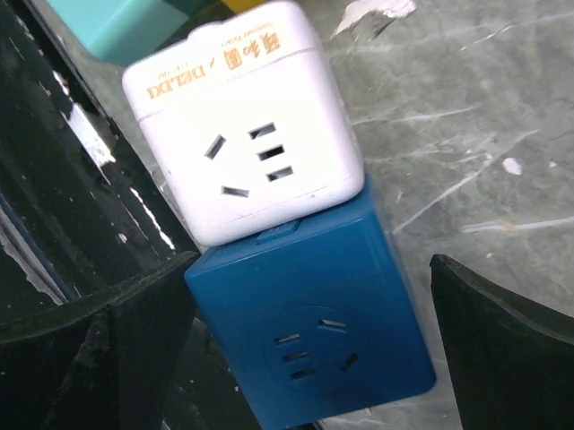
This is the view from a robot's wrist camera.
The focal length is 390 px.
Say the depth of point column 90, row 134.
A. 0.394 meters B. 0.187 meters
B

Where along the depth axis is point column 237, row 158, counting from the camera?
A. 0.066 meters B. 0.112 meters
B

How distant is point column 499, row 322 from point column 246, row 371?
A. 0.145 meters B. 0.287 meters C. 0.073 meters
C

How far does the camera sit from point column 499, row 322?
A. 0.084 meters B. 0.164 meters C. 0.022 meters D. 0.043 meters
A

